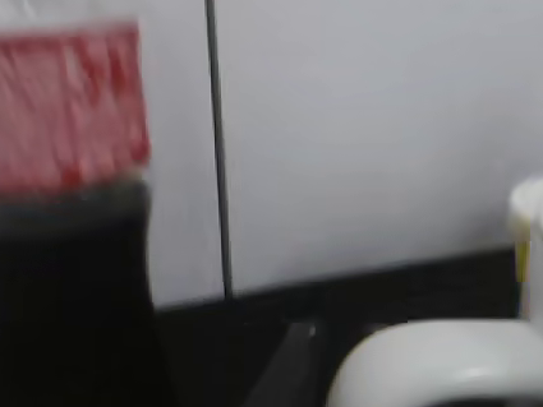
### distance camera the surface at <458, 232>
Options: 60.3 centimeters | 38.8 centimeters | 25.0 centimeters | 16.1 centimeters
38.8 centimeters

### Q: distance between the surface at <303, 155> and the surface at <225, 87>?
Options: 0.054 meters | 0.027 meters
0.054 meters

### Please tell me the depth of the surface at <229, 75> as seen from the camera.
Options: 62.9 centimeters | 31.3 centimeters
31.3 centimeters

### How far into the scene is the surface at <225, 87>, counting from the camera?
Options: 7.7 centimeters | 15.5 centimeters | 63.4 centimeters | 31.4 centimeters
31.4 centimeters

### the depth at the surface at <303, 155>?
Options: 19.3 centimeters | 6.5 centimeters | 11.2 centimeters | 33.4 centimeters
33.4 centimeters

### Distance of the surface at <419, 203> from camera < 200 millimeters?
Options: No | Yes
No

